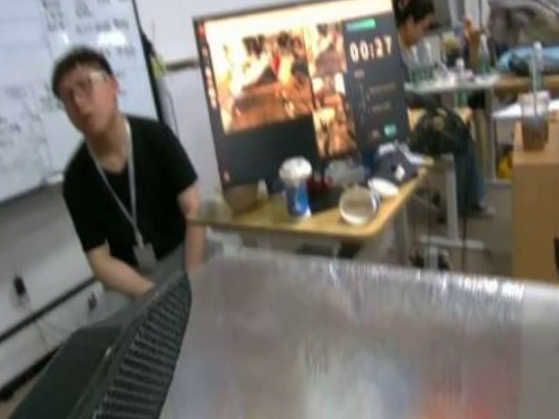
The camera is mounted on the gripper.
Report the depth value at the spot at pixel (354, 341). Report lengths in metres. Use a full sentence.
Looking through the camera, the spot at pixel (354, 341) is about 0.32 m away.
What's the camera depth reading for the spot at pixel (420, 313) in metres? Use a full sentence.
Looking through the camera, the spot at pixel (420, 313) is about 0.29 m away.
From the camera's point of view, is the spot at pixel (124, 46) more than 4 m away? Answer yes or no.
No.
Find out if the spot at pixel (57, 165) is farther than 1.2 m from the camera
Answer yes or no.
Yes.
